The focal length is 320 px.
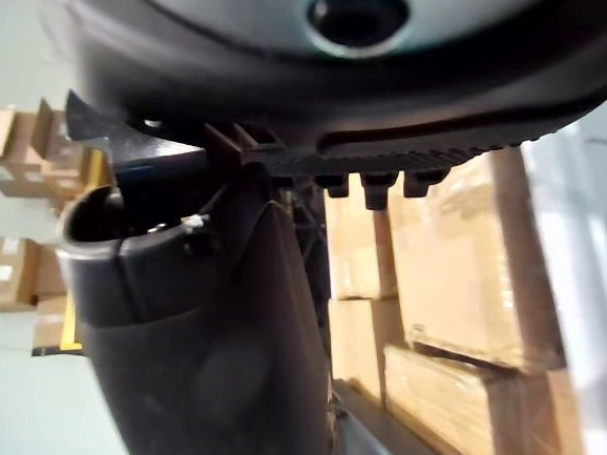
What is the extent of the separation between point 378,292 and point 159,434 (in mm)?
296

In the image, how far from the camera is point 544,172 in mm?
182

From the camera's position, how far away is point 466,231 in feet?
0.730

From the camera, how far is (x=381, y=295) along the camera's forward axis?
332mm

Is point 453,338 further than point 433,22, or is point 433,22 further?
point 453,338

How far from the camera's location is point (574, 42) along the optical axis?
4.5cm

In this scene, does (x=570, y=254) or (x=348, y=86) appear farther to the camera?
(x=570, y=254)

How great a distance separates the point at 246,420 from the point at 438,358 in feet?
0.789

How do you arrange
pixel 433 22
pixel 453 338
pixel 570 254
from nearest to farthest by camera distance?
pixel 433 22
pixel 570 254
pixel 453 338

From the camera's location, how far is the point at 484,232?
208 mm

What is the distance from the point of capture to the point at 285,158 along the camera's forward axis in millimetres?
79

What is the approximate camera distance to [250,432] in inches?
2.55

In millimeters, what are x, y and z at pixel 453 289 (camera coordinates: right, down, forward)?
(115, 48, 239)

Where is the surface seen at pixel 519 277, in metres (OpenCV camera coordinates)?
(0.135, 0.031, 0.192)

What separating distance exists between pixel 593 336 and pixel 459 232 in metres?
0.096

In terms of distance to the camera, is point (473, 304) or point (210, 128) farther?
point (473, 304)

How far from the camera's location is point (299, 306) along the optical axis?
0.246 feet

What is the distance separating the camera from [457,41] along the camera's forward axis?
1.82 inches

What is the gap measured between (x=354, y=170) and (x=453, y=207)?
0.175 m

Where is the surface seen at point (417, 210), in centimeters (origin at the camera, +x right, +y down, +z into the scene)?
(10.0, -1.5, 27.3)

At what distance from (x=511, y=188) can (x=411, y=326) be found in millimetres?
153

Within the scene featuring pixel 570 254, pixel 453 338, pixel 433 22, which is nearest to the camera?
pixel 433 22
